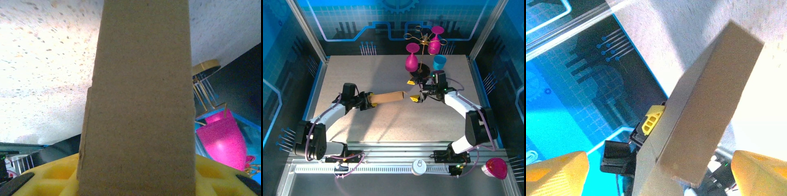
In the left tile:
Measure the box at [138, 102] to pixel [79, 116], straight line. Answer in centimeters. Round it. about 39 centimetres
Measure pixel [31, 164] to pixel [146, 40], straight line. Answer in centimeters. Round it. about 7 centimetres
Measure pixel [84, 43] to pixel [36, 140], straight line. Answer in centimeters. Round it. about 46 centimetres
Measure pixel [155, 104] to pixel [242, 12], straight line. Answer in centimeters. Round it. about 25 centimetres
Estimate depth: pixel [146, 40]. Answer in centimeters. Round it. about 7 centimetres
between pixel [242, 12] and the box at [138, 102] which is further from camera pixel [242, 12]
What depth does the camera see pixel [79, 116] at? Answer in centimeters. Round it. about 42 centimetres
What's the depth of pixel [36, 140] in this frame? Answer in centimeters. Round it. about 49 centimetres
